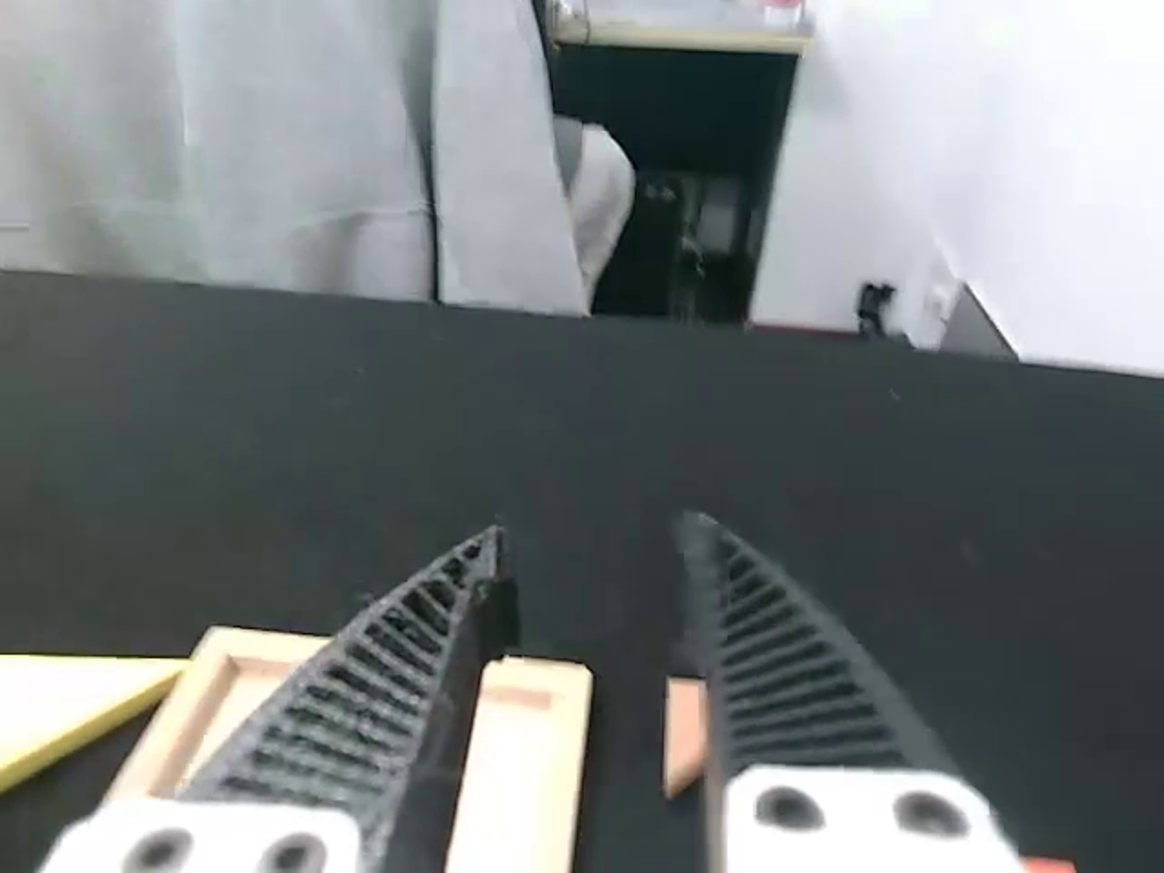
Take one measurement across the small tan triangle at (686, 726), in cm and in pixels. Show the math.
Real size ~ 3.3 cm
Edges: (684, 788), (688, 679)
Size in pixels = sqrt((688 - 684)**2 + (788 - 679)**2) = 109 px
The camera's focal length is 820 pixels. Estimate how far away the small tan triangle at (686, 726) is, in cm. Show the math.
Distance from the camera = focal length * real size / size in pixels = 820 * 3.3 / 109 = 24.8 cm
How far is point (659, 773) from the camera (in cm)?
23.2
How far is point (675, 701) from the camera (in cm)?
24.6
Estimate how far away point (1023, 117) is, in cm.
83.2
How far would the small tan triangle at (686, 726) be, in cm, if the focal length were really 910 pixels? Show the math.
Distance from the camera = focal length * real size / size in pixels = 910 * 3.3 / 109 = 27.6 cm
